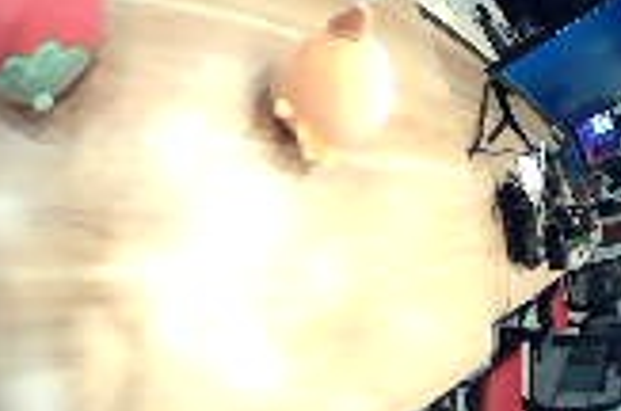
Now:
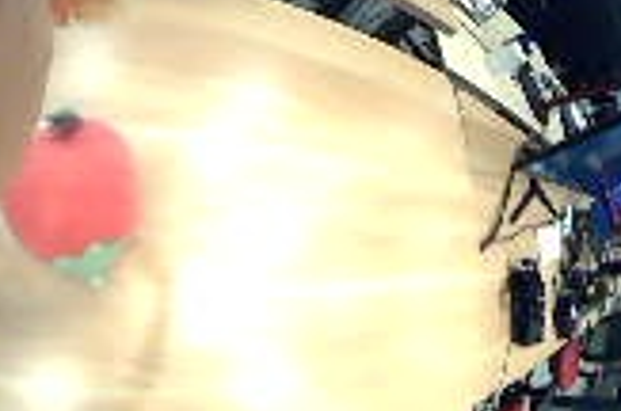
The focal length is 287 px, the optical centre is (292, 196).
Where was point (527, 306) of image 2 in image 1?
[521, 217]
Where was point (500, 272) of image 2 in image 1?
[488, 185]
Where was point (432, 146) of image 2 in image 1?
[404, 47]
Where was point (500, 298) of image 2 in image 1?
[491, 211]
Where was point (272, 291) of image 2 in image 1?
[253, 146]
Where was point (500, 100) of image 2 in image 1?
[466, 36]
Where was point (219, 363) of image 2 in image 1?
[192, 228]
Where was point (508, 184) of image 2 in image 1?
[483, 100]
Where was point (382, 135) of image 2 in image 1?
hidden
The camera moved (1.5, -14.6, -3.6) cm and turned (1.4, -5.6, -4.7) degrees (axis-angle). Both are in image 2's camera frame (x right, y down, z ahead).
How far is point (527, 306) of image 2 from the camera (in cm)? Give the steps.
In image 1: (521, 217)
Lens distortion: too large to triangulate
Depth ≈ 52.9 cm
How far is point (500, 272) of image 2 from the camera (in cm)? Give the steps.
In image 1: (488, 185)
Lens distortion: too large to triangulate
Depth ≈ 57.4 cm
